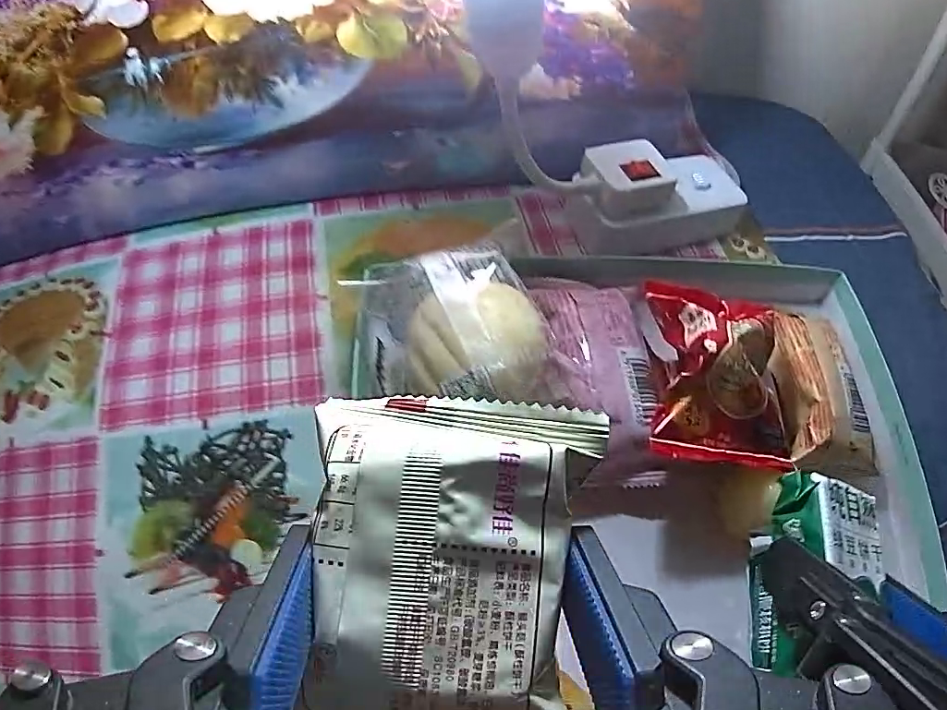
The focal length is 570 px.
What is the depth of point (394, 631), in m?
0.10
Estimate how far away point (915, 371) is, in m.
0.29
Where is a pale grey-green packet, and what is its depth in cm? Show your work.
Location: (441, 528)
Opposite edges: (316, 574), (559, 600)
Apparent size = sqrt((559 - 316)**2 + (600 - 574)**2) = 244 px
True size ~ 4.8 cm
Depth = focal length * true size / apparent size = 570 * 4.8 / 244 = 11.2 cm
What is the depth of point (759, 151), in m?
0.38
